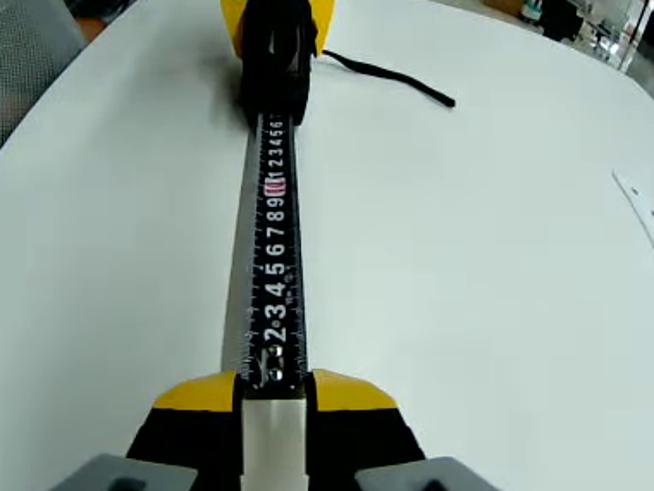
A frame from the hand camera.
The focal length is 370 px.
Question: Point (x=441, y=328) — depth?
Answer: 17.3 cm

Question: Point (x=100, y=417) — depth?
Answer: 11.9 cm

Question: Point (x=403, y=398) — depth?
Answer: 15.0 cm

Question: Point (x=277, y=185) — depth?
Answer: 18.4 cm

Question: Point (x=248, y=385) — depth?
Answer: 11.9 cm

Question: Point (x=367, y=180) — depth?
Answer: 22.4 cm

